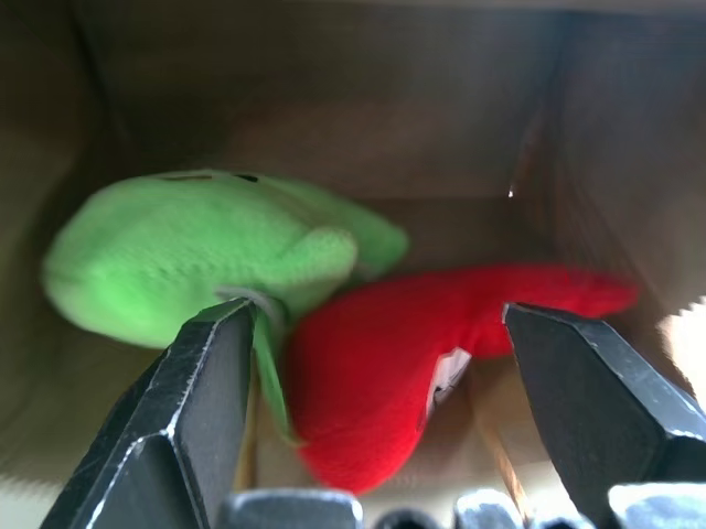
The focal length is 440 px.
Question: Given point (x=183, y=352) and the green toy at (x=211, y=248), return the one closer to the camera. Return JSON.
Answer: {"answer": "point (x=183, y=352)"}

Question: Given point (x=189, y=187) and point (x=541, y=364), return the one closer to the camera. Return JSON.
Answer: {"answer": "point (x=541, y=364)"}

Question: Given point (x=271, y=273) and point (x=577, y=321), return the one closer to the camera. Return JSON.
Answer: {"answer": "point (x=577, y=321)"}

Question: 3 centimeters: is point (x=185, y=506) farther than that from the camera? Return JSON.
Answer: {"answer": true}

